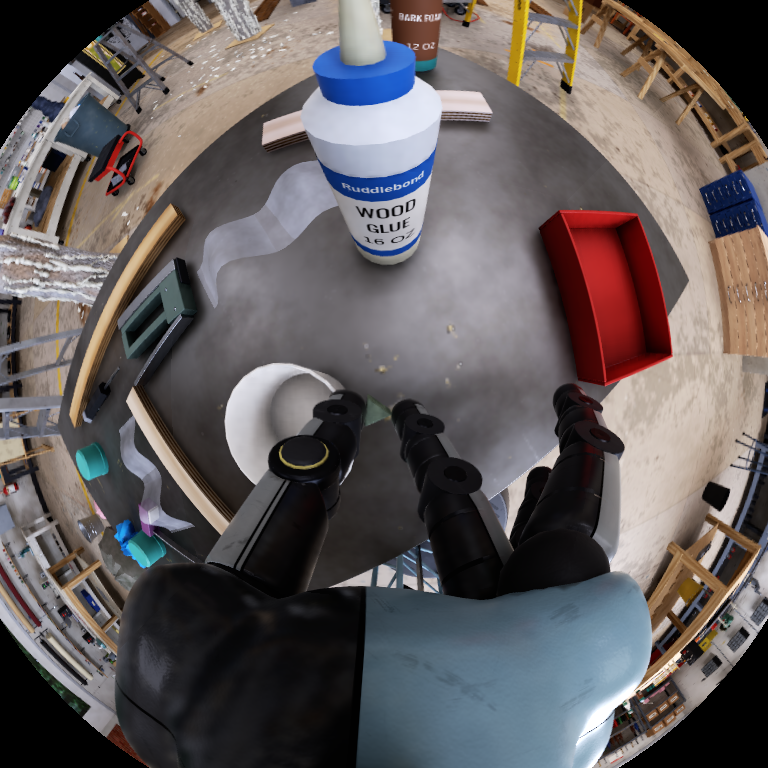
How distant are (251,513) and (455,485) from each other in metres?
0.072

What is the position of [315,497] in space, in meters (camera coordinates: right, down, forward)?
(-0.023, 0.038, 0.083)

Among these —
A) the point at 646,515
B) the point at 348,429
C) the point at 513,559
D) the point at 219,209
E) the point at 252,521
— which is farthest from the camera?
the point at 646,515

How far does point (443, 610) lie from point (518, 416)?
0.273m

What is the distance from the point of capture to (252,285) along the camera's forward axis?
0.262 metres

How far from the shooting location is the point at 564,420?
103mm

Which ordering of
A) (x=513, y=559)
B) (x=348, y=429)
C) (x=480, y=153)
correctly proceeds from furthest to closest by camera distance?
(x=480, y=153) → (x=348, y=429) → (x=513, y=559)

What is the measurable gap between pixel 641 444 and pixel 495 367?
171.7cm

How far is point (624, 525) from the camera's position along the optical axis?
115.8 centimetres

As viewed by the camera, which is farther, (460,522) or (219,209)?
(219,209)

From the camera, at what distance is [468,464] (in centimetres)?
10.8

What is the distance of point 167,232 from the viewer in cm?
24.7

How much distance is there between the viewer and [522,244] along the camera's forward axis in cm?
24.1

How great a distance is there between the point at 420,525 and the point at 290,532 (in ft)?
0.851

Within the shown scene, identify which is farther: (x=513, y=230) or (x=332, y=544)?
(x=332, y=544)

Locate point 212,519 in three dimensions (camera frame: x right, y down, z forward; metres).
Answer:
(-0.231, 0.183, 0.283)

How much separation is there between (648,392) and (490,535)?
1.809 meters

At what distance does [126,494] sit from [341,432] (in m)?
0.549

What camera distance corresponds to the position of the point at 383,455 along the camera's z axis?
0.276 meters

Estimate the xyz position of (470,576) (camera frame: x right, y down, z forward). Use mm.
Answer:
(24, 54, 60)

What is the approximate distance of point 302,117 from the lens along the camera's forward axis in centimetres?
7.7

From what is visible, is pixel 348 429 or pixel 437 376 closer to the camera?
pixel 348 429

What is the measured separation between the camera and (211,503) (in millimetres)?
280
